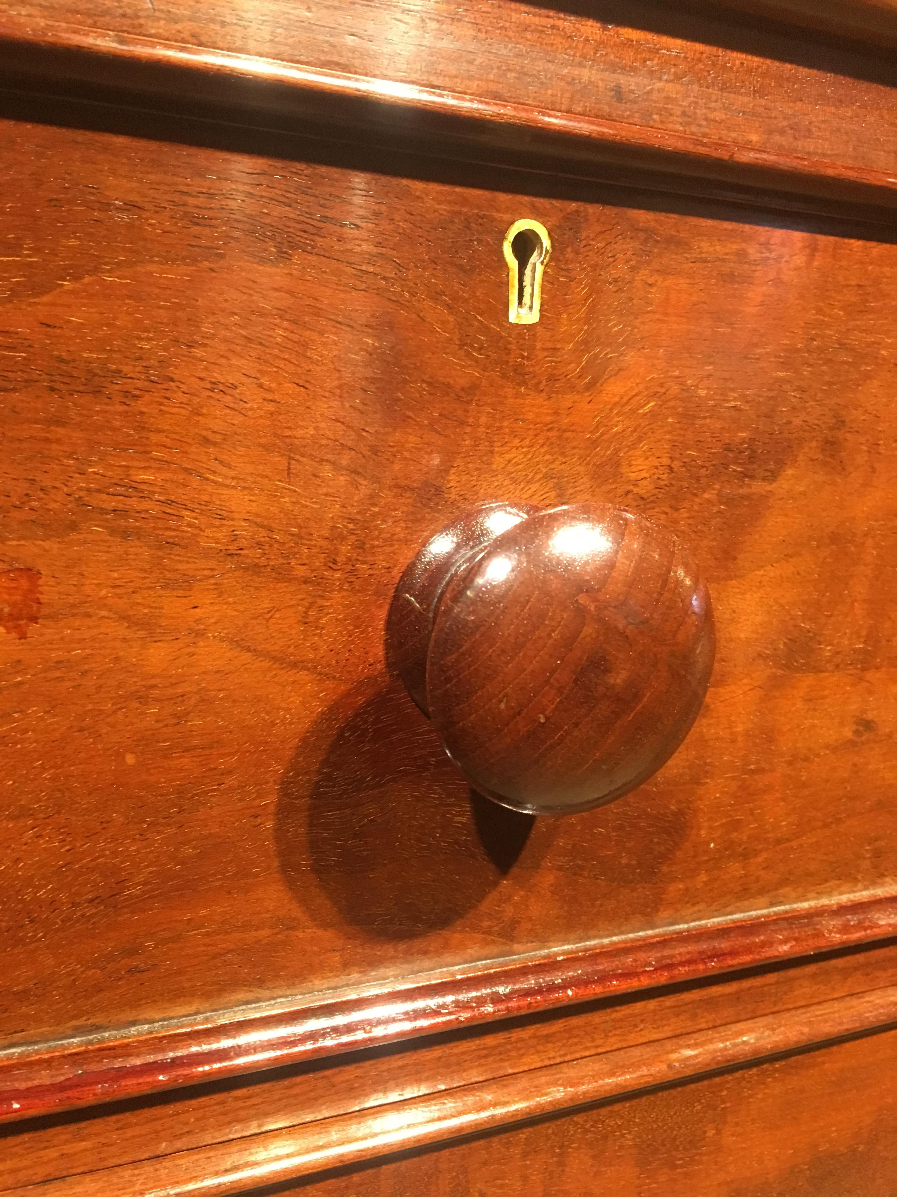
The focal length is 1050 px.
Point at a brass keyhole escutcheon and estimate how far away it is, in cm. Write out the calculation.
Position in the image: (525, 268)
Edges: (523, 323), (528, 220)
Size in the image = √((528 − 523)² + (323 − 220)²) = 103 px
Physical size ≈ 2.0 cm
Distance from the camera = focal length × physical size ÷ size in the image = 1050 × 2.0 ÷ 103 = 20.4 cm
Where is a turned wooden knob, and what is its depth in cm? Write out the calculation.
Position in the image: (554, 649)
Edges: (398, 584), (697, 711)
Size in the image = √((697 − 398)² + (711 − 584)²) = 325 px
Physical size ≈ 5.3 cm
Distance from the camera = focal length × physical size ÷ size in the image = 1050 × 5.3 ÷ 325 = 17.1 cm
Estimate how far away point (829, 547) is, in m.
0.248
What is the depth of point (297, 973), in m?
0.215
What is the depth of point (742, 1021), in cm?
26.0
